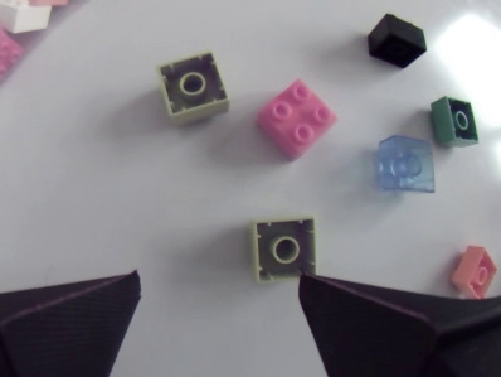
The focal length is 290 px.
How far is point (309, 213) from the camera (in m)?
0.159
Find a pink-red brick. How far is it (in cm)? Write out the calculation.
Pixel: (296, 120)
Edge pixels: (273, 98), (316, 141)
Apparent span = √((316 - 273)² + (141 - 98)²) = 61 px
Real span ≈ 3.1 cm
Distance from the camera = focal length × real span / apparent span = 290 × 3.1 / 61 = 14.7 cm
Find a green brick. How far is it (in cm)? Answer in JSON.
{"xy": [453, 120], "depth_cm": 14.0}
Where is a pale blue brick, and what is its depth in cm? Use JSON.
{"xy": [405, 165], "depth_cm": 13.8}
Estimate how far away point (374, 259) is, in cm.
15.8
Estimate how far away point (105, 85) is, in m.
0.160
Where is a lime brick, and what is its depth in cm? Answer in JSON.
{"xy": [283, 247], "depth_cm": 13.9}
